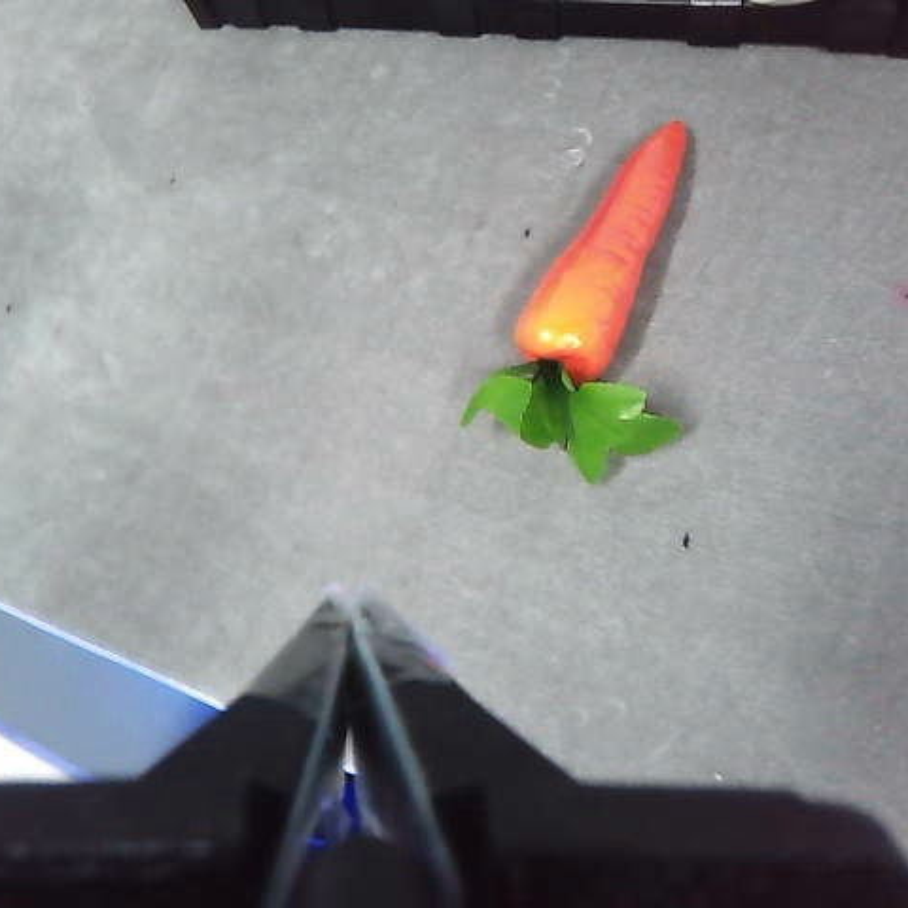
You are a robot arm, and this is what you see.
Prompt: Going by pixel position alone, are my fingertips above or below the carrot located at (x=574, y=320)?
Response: below

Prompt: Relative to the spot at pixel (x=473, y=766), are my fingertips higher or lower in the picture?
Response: higher

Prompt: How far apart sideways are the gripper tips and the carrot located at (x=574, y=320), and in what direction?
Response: right 93 millimetres

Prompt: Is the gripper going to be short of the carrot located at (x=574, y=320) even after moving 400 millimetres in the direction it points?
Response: no

